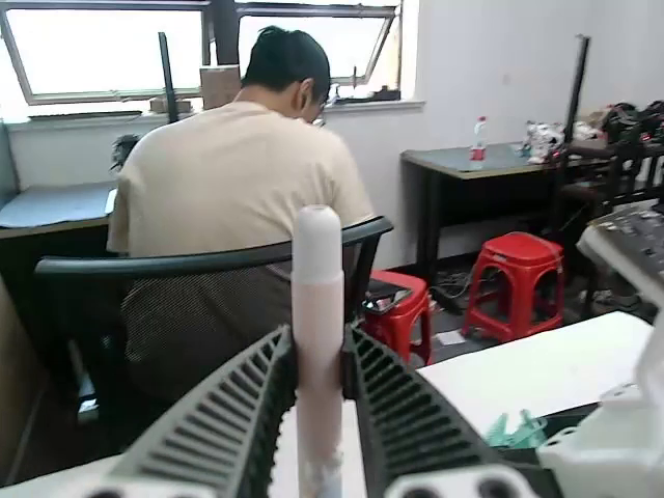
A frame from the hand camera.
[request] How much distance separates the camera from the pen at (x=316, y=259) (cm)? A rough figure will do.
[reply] 12 centimetres from the camera.
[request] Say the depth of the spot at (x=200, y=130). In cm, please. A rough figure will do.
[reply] Close to 81 centimetres.
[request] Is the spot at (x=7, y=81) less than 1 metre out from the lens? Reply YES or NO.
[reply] NO.
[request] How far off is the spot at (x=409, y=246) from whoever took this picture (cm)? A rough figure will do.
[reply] 271 centimetres or so.
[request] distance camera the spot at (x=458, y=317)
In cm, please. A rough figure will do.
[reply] I'd estimate 233 centimetres.
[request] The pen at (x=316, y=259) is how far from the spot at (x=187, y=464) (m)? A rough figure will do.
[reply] Somewhere around 0.05 metres.
